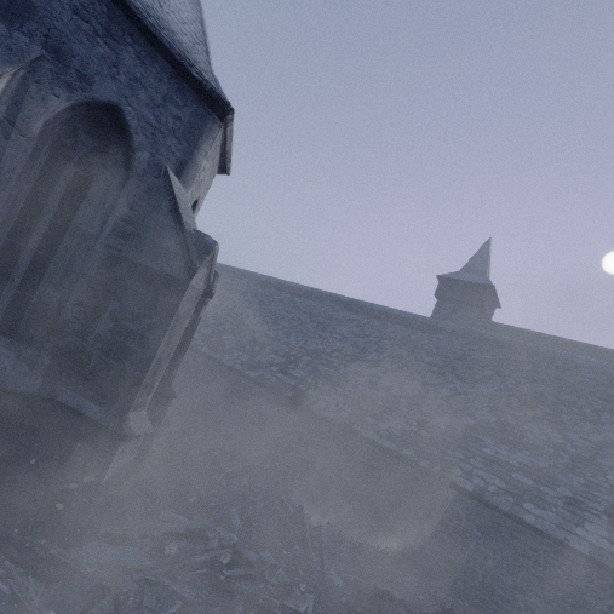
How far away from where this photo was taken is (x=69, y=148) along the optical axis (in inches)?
211

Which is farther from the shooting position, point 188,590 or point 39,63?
point 188,590

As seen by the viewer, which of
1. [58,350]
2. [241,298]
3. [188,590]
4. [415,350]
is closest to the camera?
[58,350]

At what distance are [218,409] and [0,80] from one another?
14749 millimetres

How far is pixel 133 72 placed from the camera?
535 cm

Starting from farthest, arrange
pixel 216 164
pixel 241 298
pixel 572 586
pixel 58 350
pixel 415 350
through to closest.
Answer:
pixel 241 298 > pixel 415 350 > pixel 572 586 > pixel 216 164 > pixel 58 350

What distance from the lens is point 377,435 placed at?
13.1 metres

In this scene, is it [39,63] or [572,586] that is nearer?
[39,63]

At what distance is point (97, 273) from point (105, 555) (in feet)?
13.6

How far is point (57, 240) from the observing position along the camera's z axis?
5.49 meters

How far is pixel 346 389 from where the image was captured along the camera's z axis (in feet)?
50.4

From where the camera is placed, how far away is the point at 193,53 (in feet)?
20.3

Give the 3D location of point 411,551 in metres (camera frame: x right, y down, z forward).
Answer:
(3.01, 7.14, 11.27)

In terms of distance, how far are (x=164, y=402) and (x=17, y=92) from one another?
637cm

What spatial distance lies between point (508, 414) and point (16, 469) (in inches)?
547

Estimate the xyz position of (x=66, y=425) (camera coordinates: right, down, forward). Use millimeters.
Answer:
(-3502, 1726, 5369)

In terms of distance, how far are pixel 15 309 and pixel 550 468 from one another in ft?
44.7

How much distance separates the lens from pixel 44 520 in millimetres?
5126

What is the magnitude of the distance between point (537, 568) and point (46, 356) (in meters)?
11.9

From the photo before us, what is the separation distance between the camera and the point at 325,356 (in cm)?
1770

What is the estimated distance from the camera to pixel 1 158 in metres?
4.37

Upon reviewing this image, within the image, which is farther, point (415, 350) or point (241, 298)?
point (241, 298)

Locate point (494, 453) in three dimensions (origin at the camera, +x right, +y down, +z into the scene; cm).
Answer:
(573, 452, 1213)
